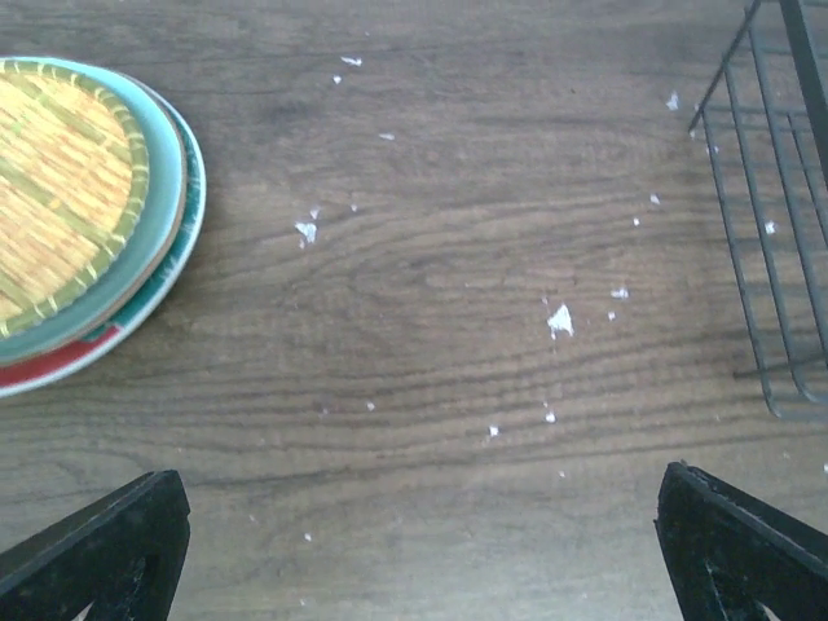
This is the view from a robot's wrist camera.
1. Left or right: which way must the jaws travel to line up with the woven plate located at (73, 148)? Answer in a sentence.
The woven plate located at (73, 148) is positioned to the gripper's left.
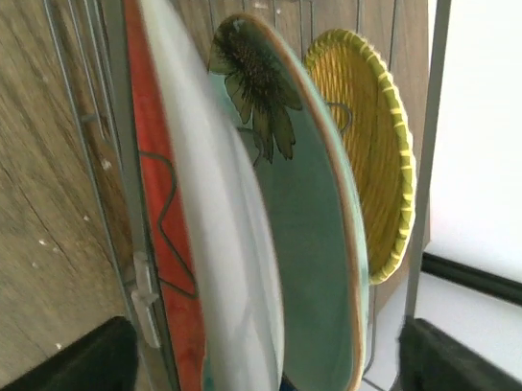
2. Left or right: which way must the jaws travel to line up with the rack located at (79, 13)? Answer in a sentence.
The rack located at (79, 13) is positioned to the gripper's left.
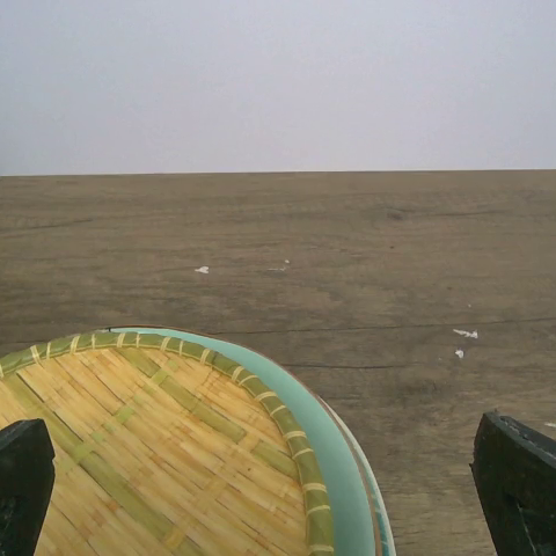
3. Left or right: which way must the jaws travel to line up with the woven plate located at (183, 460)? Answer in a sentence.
The woven plate located at (183, 460) is positioned to the gripper's left.
